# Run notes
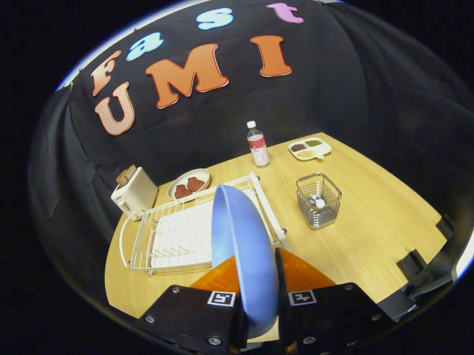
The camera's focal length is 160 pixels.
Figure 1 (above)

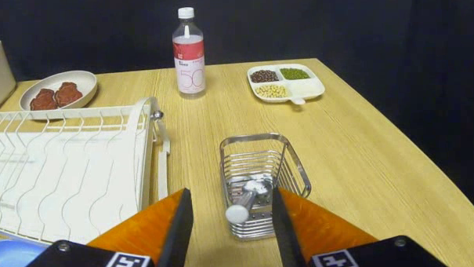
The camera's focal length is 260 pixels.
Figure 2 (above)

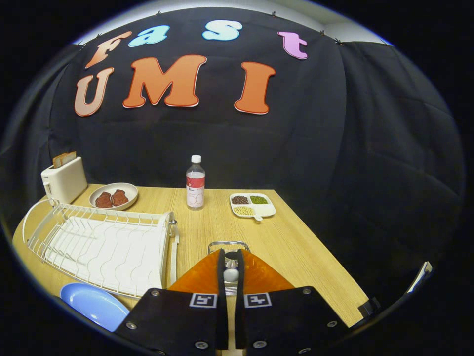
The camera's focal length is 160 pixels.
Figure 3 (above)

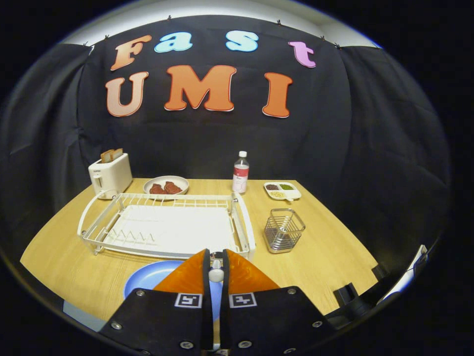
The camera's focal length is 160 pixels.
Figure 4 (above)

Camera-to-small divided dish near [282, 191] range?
About 27.1 in
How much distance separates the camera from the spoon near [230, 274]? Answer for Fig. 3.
About 3.7 in
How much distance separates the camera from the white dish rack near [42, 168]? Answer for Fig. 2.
About 12.0 in
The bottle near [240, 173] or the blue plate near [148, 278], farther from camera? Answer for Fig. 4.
The bottle
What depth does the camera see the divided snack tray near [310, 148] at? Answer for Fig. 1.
About 22.7 in
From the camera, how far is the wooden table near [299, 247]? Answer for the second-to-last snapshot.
About 14.6 in
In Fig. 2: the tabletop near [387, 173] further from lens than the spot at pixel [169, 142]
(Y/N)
N
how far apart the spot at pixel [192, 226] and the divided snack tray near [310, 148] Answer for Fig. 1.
About 20.7 in
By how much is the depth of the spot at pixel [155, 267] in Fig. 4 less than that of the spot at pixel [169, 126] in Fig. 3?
14.3 in
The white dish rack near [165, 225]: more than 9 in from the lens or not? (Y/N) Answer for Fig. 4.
Y
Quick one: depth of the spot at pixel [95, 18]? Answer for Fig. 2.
About 21.7 in
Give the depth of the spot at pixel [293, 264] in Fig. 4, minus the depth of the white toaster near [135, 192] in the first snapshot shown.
-8.0 in
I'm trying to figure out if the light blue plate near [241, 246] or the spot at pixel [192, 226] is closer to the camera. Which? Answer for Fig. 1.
The light blue plate near [241, 246]
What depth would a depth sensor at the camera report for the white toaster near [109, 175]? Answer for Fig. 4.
About 17.6 in
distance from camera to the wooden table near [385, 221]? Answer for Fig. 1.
About 8.8 in
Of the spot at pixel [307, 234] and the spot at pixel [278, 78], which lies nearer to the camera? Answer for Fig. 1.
The spot at pixel [307, 234]
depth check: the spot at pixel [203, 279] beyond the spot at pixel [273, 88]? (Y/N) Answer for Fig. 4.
N
